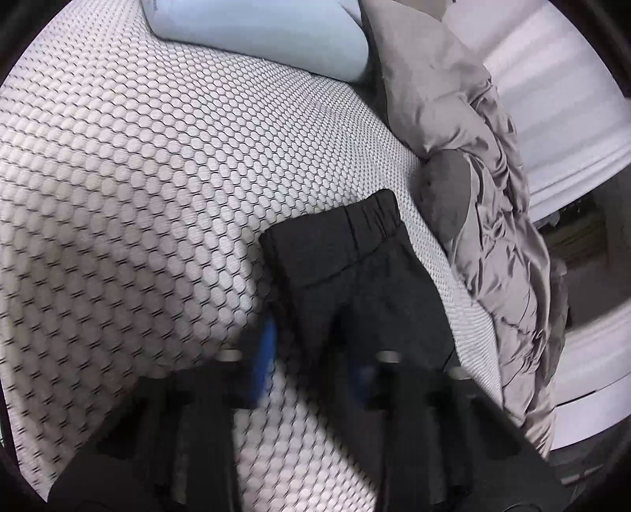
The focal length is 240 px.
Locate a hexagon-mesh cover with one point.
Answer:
(138,177)

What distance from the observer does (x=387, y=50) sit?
318 millimetres
